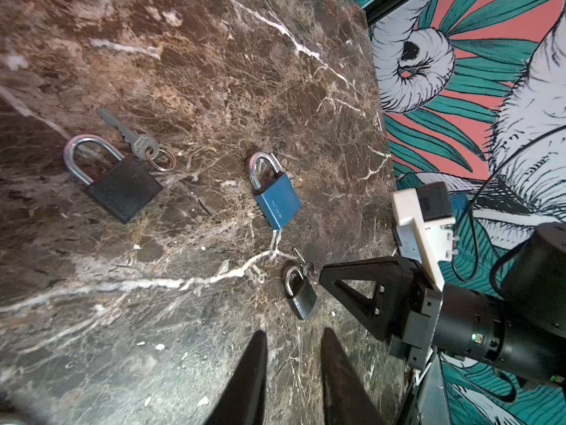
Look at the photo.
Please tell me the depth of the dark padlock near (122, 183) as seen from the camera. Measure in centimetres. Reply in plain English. The z-distance from the camera to the dark padlock near (122, 183) is 14.9 centimetres.
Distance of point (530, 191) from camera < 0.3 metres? No.
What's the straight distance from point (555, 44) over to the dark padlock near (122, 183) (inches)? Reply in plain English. The direct distance between point (555, 44) and the dark padlock near (122, 183) works out to 25.8 inches.
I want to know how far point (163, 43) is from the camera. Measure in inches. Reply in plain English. Point (163, 43) appears at a camera distance of 7.3 inches.
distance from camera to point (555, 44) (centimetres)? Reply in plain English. Point (555, 44) is at a depth of 37.9 centimetres.
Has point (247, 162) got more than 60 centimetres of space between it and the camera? No.
